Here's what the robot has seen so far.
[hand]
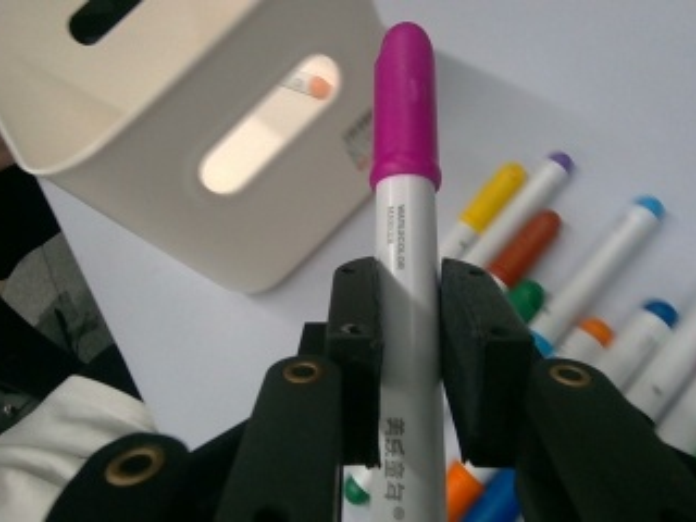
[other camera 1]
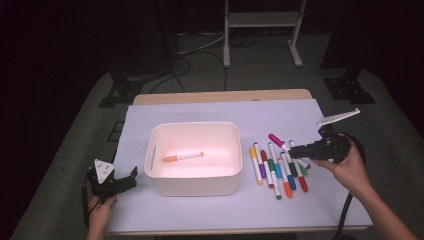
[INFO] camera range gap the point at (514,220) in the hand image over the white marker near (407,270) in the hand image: 149 mm
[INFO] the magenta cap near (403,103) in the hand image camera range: 128 mm
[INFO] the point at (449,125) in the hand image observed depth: 309 mm
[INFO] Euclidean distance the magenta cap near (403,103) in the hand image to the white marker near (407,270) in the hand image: 55 mm
